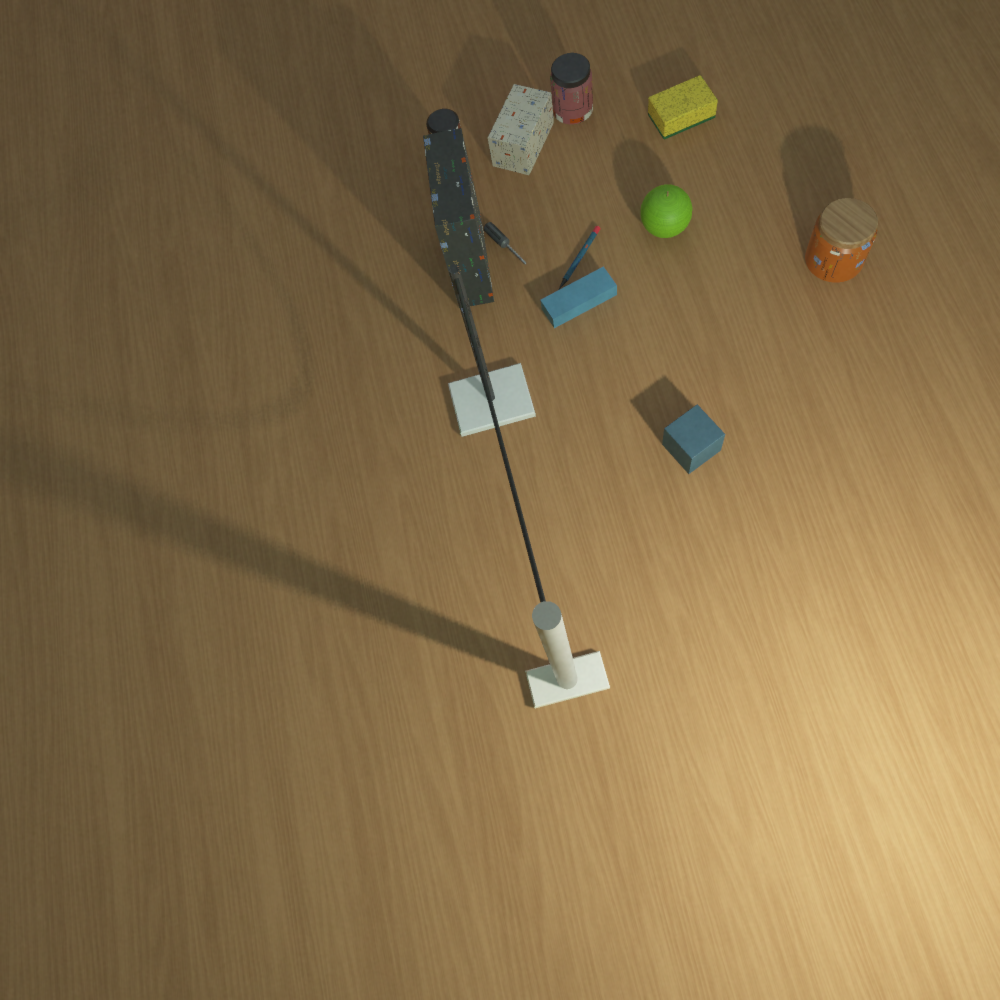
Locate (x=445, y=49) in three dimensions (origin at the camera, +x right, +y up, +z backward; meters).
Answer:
(-0.100, 0.830, -1.666)

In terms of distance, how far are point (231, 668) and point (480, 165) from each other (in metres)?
0.932

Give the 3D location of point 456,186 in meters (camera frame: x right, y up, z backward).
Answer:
(-0.062, 0.448, -1.292)

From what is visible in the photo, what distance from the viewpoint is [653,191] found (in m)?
1.424

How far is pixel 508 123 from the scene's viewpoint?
59.10 inches

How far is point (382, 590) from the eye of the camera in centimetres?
132.5

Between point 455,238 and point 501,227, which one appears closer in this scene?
point 455,238

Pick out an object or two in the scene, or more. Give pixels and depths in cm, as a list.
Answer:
- pen (580,255): 146.9 cm
- box (458,212): 127.6 cm

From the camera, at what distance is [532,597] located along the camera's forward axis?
1294 mm

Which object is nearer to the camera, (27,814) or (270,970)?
(270,970)

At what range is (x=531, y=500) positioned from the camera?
1.345m

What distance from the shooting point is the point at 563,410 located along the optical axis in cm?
138.9

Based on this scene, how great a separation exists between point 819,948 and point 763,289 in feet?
3.058

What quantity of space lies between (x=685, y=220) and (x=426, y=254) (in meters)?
0.426

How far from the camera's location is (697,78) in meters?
1.524

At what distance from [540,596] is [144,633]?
73.7 cm

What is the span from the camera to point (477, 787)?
121.4 cm
